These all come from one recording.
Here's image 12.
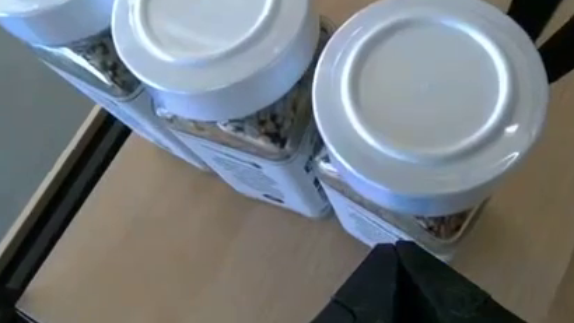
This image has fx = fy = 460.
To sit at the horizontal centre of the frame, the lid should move left.
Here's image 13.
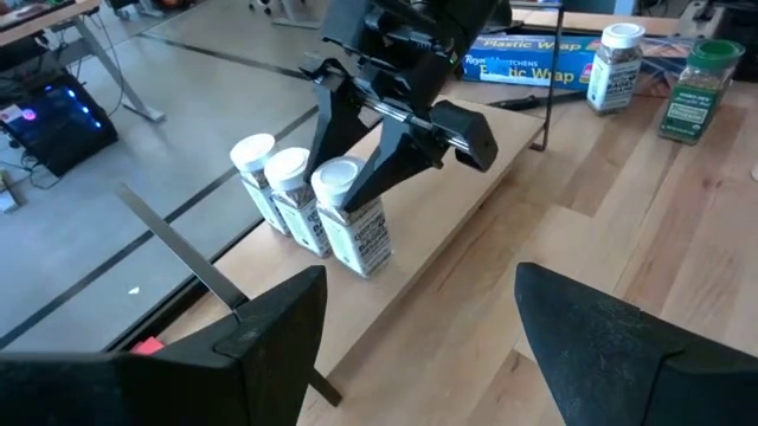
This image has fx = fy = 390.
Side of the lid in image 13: left.
